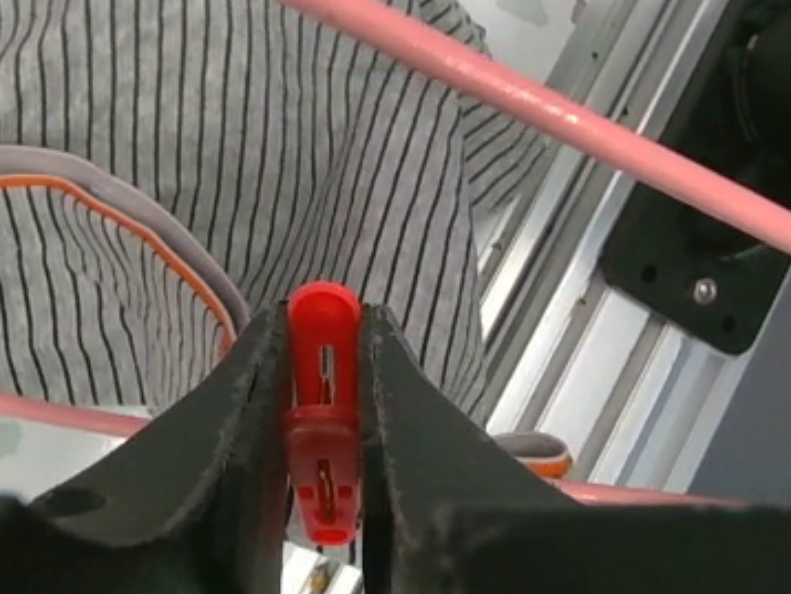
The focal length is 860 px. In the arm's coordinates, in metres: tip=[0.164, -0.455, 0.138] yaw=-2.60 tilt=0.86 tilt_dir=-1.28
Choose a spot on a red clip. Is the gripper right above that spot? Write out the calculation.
Red clip: at (323, 312)
Where the gripper would land: (236, 251)
Offset right in the image ~ -0.007 m, ignoring height (the point only appears right of the landing spot because of the viewpoint)
Offset up in the image ~ 0.005 m, ignoring height (the point only appears below the landing spot because of the viewpoint)
Image right, in the arm's axes = (cos(yaw), sin(yaw)) = (cos(-2.60), sin(-2.60)) = (-0.857, -0.516)
Image up, in the arm's axes = (-sin(yaw), cos(yaw)) = (0.516, -0.857)
Move = offset right * image right + offset up * image up = -0.007 * (-0.857, -0.516) + 0.005 * (0.516, -0.857) = (0.009, -0.001) m
Goal = tip + move = (0.164, -0.455) + (0.009, -0.001) = (0.173, -0.456) m
Distance to move = sqrt(0.009**2 + (-0.001)**2) = 0.009 m
Lined up (within 0.02 m)? 0.009 < 0.02, so yes
